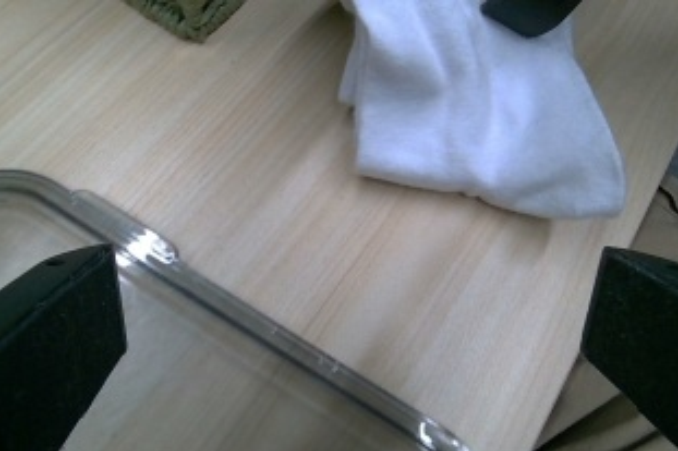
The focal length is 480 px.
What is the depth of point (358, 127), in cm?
16.3
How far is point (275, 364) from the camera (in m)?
0.148
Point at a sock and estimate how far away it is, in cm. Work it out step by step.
Pixel: (480, 107)
Endpoints: (356, 108), (600, 108)
Apparent span = 600 - 356 = 244 px
Actual span ≈ 7.9 cm
Distance from the camera = focal length * actual span / apparent span = 480 * 7.9 / 244 = 15.5 cm
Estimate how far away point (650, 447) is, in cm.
18.8
